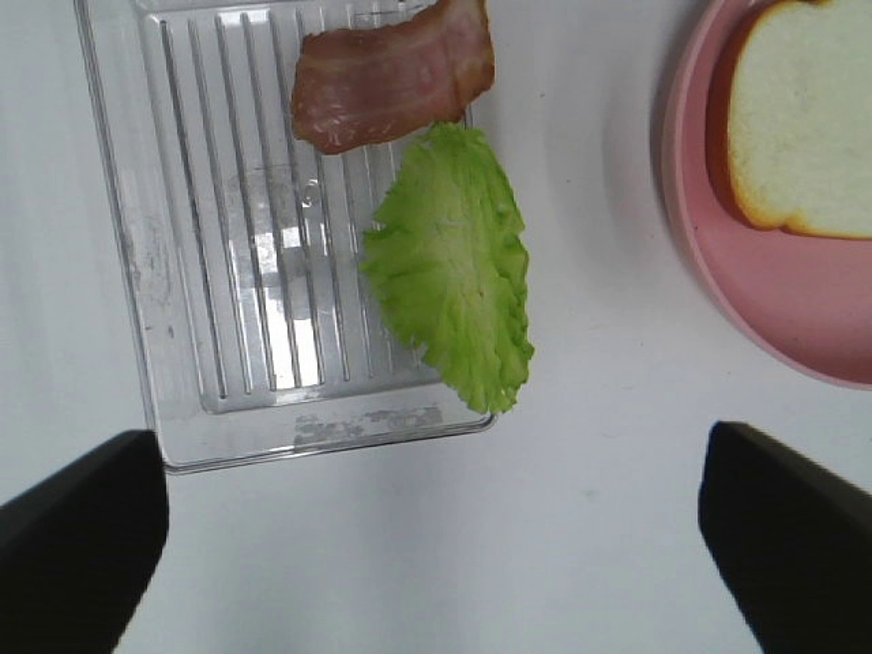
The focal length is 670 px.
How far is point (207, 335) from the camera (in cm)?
29.7
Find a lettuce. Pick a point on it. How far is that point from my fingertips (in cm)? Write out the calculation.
Where the fingertips would meet: pixel (433, 474), depth ≈ 12.1 cm
Lettuce: pixel (443, 266), depth ≈ 28.1 cm
Forward = object depth - fingertip depth = 28.1 - 12.1 = 16.0 cm
Right of the fingertips ≈ 0.4 cm
Down from the fingertips ≈ -4.5 cm
Straight-line distance = sqrt(forward^2 + right^2 + down^2) = sqrt(16.0^2 + 0.4^2 + (-4.5)^2) = 16.6 cm
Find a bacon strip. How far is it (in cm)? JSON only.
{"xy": [368, 85], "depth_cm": 28.1}
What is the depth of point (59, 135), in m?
0.280
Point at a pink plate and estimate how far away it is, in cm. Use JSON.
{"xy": [795, 292], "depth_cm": 31.5}
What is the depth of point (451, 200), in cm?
26.9
